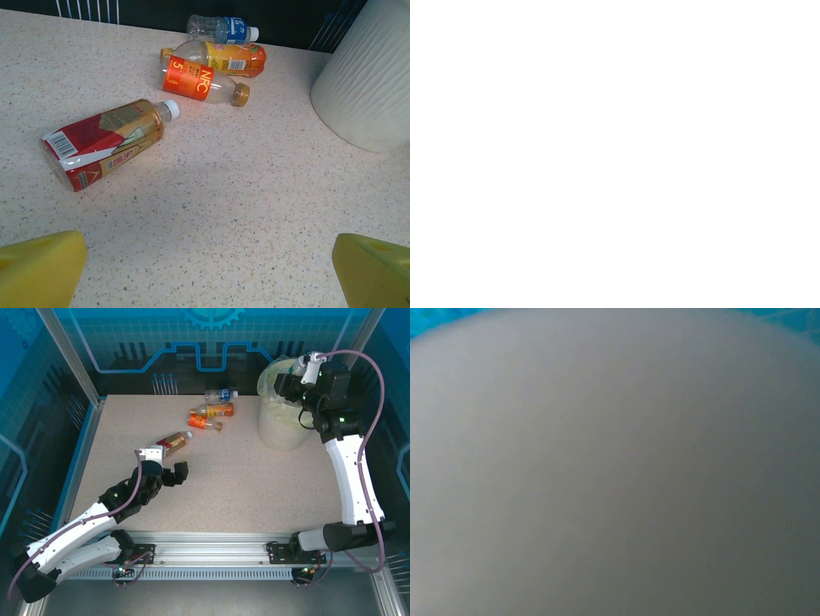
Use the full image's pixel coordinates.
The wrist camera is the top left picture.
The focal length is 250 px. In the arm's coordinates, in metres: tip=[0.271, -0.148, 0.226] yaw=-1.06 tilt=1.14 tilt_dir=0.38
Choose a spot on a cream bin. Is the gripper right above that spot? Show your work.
Cream bin: pixel (368, 83)
Spot straight below the gripper: (153, 306)
Error right in the picture ≈ 0.296 m
Error up in the picture ≈ 0.311 m
Picture right, in the arm's axes = (cos(yaw), sin(yaw)) = (cos(-1.06), sin(-1.06)) = (0.489, -0.872)
Picture up, in the arm's axes = (-sin(yaw), cos(yaw)) = (0.872, 0.489)
Move = error right * picture right + error up * picture up = 0.296 * (0.489, -0.872) + 0.311 * (0.872, 0.489) = (0.416, -0.106) m
Target = tip + move = (0.271, -0.148) + (0.416, -0.106) = (0.687, -0.254) m
Distance to move = sqrt(0.416^2 + (-0.106)^2) = 0.429 m
Lined up (within 0.02 m)? 0.429 >= 0.02, so no
